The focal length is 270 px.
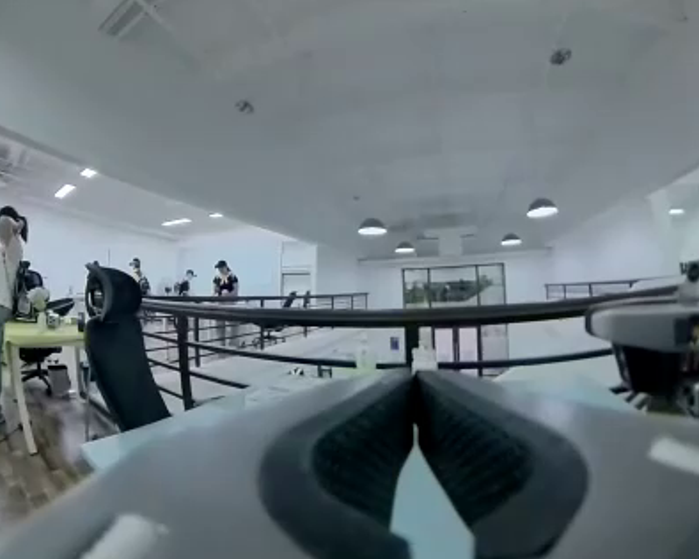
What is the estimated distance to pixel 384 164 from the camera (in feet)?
14.634

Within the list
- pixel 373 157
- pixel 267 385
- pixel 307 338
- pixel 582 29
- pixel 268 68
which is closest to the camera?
pixel 267 385

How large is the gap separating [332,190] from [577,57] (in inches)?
190.97

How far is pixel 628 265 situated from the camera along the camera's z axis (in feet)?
10.185

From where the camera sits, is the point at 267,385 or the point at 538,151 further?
the point at 538,151

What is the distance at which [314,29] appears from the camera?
203.8cm

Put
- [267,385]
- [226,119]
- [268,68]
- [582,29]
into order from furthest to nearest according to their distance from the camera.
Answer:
[226,119] → [268,68] → [582,29] → [267,385]

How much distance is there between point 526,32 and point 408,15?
123.9cm

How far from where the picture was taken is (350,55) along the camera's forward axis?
7.753ft

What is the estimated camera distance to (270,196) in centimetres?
443.6

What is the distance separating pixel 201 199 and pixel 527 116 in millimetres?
4598

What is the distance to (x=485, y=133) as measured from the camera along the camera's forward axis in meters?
3.294

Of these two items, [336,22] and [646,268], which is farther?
[646,268]

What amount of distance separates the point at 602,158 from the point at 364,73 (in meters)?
4.124

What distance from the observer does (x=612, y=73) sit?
1587mm

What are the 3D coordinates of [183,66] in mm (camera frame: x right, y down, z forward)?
(-2135, -2403, 2474)

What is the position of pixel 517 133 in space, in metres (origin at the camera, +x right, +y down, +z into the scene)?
(2.474, -2.184, 3.128)

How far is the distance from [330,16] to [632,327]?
3106 millimetres

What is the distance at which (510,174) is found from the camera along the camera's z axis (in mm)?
4220

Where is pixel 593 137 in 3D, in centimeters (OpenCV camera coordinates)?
(376.6, -217.4, 271.8)

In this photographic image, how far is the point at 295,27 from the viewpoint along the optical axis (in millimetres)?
2018

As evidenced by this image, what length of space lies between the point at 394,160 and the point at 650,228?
14.702ft

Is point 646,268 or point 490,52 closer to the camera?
point 490,52
